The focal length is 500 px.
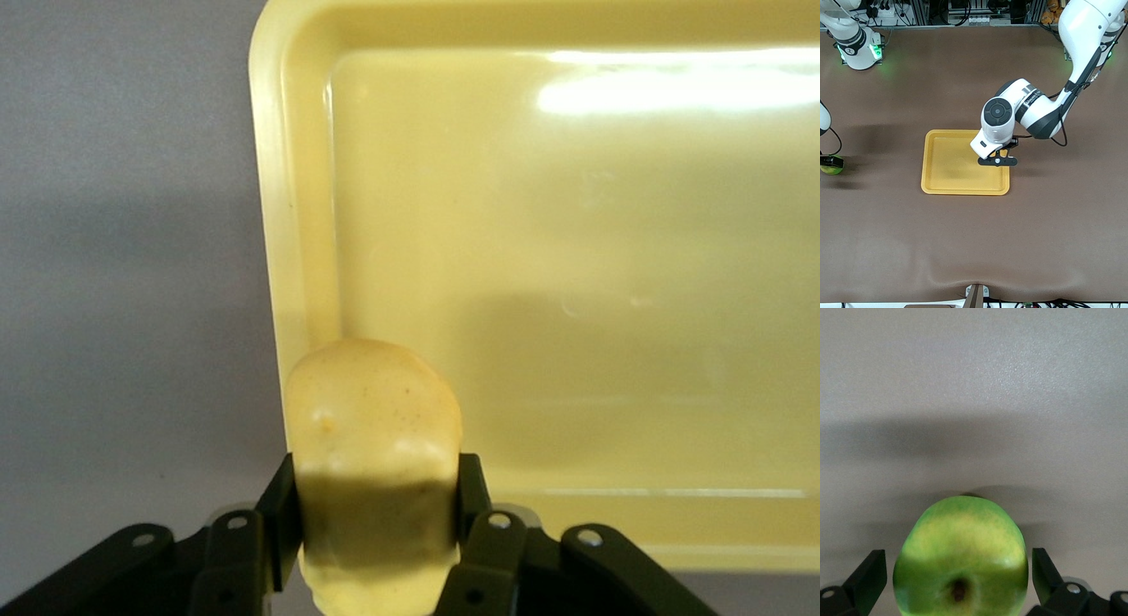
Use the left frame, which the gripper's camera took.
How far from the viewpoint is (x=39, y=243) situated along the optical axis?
0.798ft

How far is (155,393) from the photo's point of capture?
26.5cm

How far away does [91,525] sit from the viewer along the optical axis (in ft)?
0.96

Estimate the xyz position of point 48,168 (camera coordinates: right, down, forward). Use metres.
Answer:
(-0.172, -0.069, 0.232)

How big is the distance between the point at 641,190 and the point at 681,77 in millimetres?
48

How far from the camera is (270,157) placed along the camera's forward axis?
0.20 metres

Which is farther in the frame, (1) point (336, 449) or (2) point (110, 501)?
(2) point (110, 501)

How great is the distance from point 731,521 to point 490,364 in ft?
0.52

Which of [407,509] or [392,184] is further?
[392,184]

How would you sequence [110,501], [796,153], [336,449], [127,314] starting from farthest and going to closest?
[110,501]
[127,314]
[796,153]
[336,449]

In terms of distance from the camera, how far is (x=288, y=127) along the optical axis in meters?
0.20

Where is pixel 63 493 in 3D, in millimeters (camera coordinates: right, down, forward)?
(-205, 105, 288)

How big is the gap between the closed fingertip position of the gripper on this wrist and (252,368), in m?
0.12

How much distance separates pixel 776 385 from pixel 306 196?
0.821 feet

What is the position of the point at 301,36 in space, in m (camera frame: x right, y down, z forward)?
(-0.045, -0.110, 0.196)

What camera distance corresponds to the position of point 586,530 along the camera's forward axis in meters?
0.11

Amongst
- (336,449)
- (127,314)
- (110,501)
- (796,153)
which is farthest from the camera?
(110,501)

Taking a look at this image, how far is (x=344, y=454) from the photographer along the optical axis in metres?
0.13

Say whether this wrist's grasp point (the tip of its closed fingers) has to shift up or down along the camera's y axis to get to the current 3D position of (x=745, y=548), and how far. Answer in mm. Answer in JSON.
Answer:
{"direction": "down", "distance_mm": 61}

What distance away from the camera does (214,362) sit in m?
0.26

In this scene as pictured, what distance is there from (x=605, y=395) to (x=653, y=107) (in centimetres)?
13.9

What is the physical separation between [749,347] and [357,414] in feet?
0.71

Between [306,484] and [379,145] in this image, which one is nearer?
[306,484]

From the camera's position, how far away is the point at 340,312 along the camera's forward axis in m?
0.24

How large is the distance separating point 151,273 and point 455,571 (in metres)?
0.22

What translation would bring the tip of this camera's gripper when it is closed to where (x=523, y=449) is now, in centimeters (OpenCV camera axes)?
(6.9, 1.1, 10.2)

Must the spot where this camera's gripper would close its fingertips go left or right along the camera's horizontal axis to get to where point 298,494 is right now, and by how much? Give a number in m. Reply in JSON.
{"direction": "left", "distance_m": 0.022}
